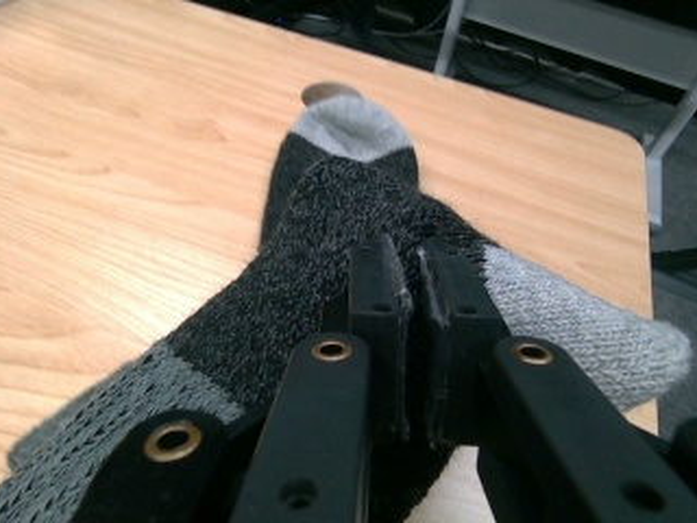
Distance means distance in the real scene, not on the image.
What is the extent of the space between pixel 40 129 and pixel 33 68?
0.082 meters

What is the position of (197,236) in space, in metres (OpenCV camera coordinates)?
(-0.086, -0.014, 0.274)

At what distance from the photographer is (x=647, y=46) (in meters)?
1.306

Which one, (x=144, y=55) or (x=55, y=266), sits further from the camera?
(x=144, y=55)

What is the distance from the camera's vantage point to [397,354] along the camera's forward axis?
0.259ft

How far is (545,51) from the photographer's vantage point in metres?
1.749

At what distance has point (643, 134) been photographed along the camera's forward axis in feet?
5.072

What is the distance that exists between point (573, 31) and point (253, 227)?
145.6cm

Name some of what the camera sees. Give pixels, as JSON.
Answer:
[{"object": "dark knit", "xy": [340, 219]}]

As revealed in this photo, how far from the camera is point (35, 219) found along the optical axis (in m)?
0.272

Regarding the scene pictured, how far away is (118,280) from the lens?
0.251m

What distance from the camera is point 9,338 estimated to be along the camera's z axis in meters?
0.225

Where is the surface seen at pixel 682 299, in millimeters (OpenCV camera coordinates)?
(817, 93, 1121)

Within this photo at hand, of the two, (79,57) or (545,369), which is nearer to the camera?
(545,369)

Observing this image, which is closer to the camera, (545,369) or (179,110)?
(545,369)

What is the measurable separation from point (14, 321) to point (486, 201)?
27.7cm

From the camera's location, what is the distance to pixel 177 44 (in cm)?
40.9

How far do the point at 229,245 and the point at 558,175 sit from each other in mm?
241
